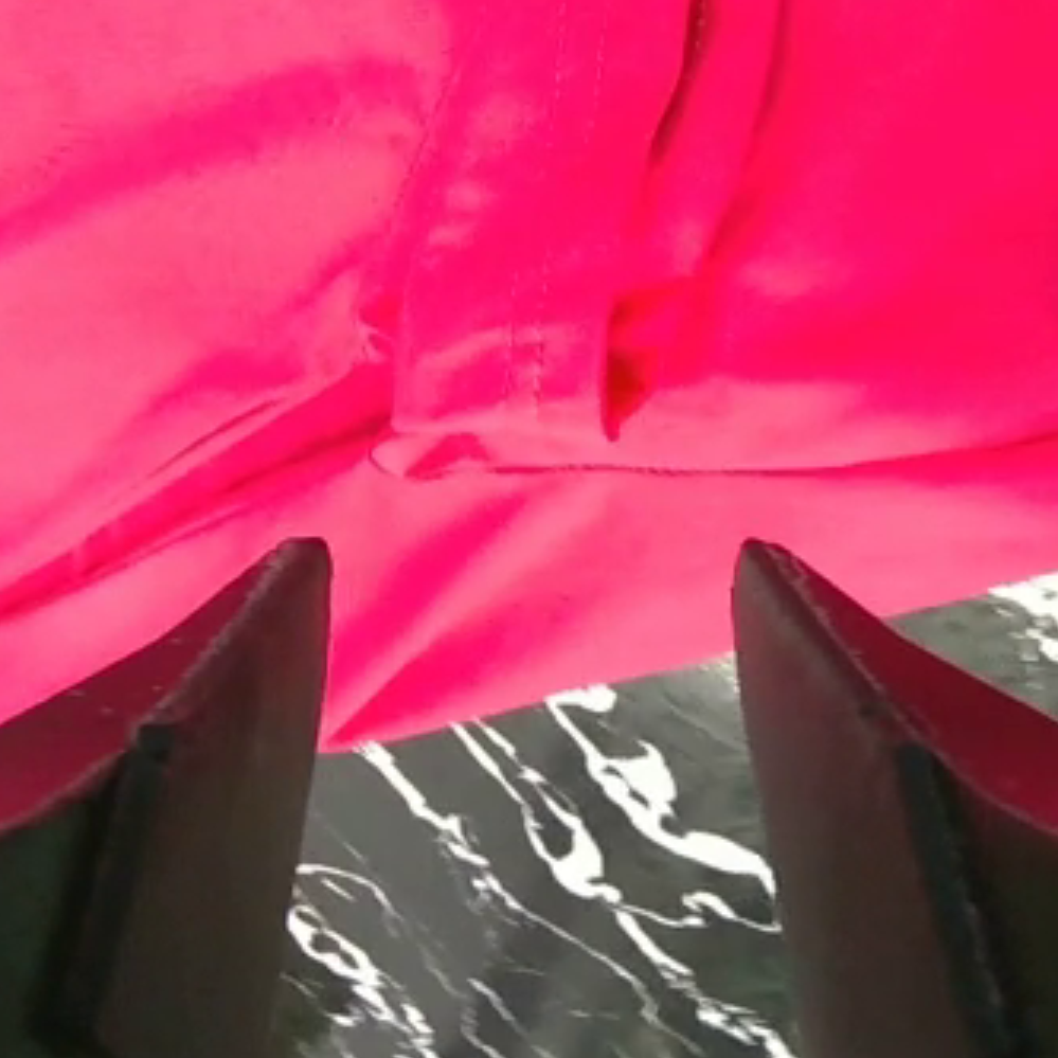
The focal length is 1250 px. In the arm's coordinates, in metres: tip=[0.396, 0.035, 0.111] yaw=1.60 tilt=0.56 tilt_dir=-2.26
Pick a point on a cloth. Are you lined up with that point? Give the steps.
Cloth: at (535, 119)
Spot straight below the gripper: (741, 305)
Error right in the image ≈ -0.036 m
Error up in the image ≈ 0.030 m
Image right, in the arm's axes = (cos(yaw), sin(yaw)) = (cos(1.60), sin(1.60)) = (-0.029, 1.000)
Image up, in the arm's axes = (-sin(yaw), cos(yaw)) = (-1.000, -0.029)
Move = error right × image right + error up × image up = -0.036 × (-0.029, 1.000) + 0.030 × (-1.000, -0.029) = (-0.029, -0.037) m
New position = tip + move = (0.396, 0.035) + (-0.029, -0.037) = (0.367, -0.002) m
Distance to move = √((-0.029)² + (-0.037)²) = 0.047 m
Lined up (within 0.02 m)? 0.047 ≥ 0.02, so no
